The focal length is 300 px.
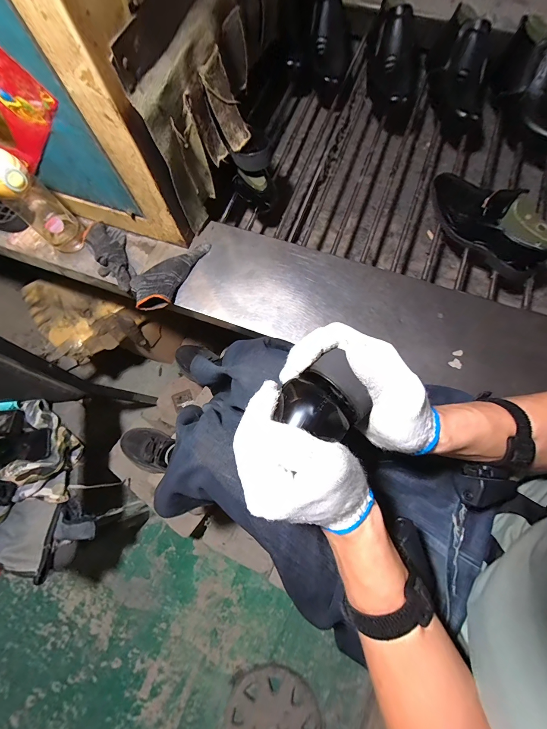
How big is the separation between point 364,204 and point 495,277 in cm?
39.5

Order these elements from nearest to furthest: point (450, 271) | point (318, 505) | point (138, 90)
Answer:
point (318, 505) < point (138, 90) < point (450, 271)

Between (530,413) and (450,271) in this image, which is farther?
(450,271)

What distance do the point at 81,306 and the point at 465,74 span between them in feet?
3.861

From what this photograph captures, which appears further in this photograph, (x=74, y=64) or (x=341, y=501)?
(x=74, y=64)

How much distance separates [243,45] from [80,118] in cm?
33.1

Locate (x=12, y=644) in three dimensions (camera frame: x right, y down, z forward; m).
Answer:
(-0.896, 0.963, 1.023)

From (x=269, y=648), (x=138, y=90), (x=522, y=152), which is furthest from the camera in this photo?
(x=269, y=648)

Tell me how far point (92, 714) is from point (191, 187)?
155.6 cm

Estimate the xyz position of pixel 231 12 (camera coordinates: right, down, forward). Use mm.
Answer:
(-67, -565, 478)

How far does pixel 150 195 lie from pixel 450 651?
2.243 feet

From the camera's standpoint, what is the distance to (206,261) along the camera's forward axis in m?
0.614

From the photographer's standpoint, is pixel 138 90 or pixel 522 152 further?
pixel 522 152

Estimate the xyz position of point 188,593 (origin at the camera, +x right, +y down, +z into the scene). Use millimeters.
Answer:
(-299, 806, 1048)

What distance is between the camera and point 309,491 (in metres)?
0.217

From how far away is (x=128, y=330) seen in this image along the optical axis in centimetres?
93.5

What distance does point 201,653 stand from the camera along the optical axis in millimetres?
978

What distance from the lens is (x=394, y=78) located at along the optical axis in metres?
0.709

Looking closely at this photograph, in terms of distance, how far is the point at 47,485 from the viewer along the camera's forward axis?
2.421ft

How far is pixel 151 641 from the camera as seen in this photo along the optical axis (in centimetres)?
100.8

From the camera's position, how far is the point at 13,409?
78.6cm

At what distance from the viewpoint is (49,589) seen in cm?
107.3

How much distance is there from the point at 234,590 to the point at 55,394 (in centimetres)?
89.4
